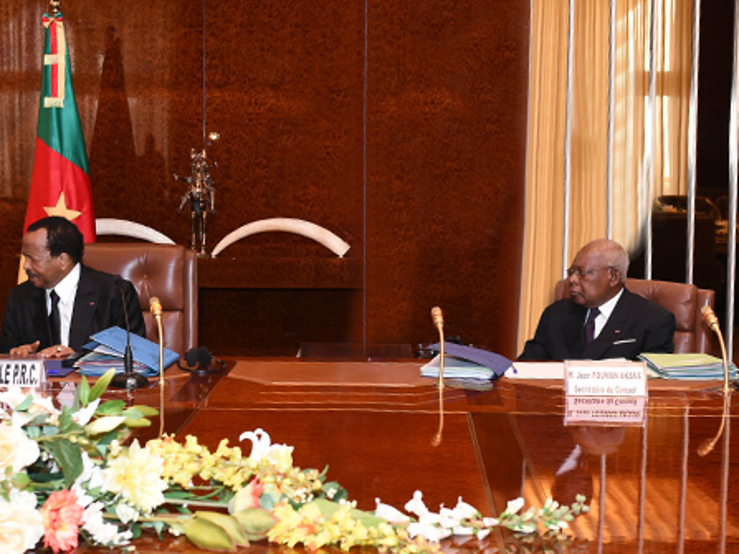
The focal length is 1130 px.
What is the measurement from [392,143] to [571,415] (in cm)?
389

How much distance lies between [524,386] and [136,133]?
12.7 ft

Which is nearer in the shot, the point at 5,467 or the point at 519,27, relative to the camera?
the point at 5,467

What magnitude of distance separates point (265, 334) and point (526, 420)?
4097mm

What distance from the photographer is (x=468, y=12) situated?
612 centimetres

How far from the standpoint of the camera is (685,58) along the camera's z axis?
5917mm

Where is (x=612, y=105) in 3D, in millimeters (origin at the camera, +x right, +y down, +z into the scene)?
(1284, -909, 6033)

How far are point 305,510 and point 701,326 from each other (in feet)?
8.52

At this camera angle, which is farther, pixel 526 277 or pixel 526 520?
pixel 526 277

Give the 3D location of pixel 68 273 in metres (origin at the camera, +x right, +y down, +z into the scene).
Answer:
(-1.02, -0.01, 3.81)

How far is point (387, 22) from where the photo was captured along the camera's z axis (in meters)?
6.11

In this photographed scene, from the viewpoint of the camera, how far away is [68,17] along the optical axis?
6.20 m

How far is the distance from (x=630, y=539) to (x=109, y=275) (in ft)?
8.66

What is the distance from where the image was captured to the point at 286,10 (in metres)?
6.17

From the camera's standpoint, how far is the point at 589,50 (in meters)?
6.06

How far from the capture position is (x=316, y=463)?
1.95m

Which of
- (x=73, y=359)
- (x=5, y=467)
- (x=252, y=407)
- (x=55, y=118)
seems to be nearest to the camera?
(x=5, y=467)

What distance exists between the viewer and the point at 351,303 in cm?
634

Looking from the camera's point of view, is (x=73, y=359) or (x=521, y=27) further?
(x=521, y=27)

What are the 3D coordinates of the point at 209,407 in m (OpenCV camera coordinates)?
(-0.36, 0.30, 2.56)

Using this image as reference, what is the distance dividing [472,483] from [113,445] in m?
0.62

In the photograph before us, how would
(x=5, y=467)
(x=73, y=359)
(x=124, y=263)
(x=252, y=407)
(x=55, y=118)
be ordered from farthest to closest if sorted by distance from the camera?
1. (x=55, y=118)
2. (x=124, y=263)
3. (x=73, y=359)
4. (x=252, y=407)
5. (x=5, y=467)

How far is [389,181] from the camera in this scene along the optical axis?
20.3 ft
